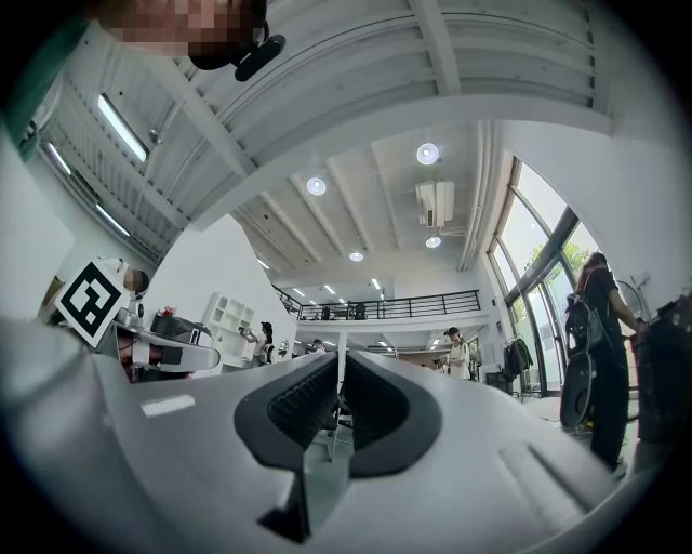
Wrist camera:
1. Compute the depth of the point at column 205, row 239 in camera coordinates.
2.53 m.
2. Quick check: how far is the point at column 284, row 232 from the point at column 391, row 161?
4.94 m.
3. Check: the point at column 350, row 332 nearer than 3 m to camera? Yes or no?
No.
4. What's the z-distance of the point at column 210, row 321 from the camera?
2.46 m.
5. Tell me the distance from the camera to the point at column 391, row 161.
3.90 m.
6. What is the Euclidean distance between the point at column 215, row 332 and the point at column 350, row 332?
4.36 m.
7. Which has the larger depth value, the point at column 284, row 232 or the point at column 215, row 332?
The point at column 284, row 232.
